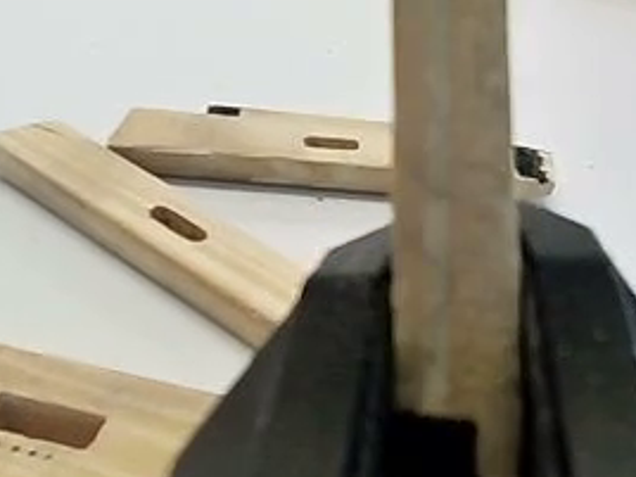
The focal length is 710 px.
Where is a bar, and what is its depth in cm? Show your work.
Position in the image: (452, 53)
Opposite edges: (393, 123), (511, 122)
Apparent size = √((511 - 393)² + (123 - 122)²) = 118 px
Physical size ≈ 1.2 cm
Depth = focal length × physical size / apparent size = 710 × 1.2 / 118 = 7.2 cm
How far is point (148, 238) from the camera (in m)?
0.293
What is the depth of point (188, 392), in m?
0.241
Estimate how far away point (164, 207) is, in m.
0.306
